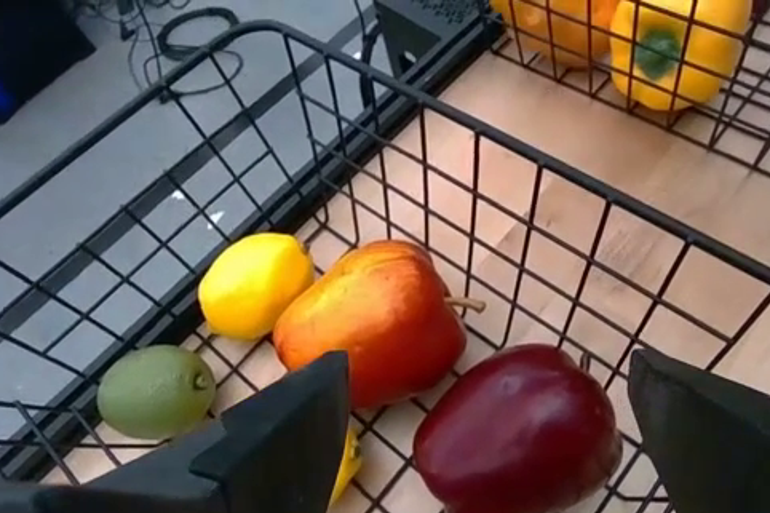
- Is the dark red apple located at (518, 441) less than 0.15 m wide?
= Yes
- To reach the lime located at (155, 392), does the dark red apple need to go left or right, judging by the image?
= left
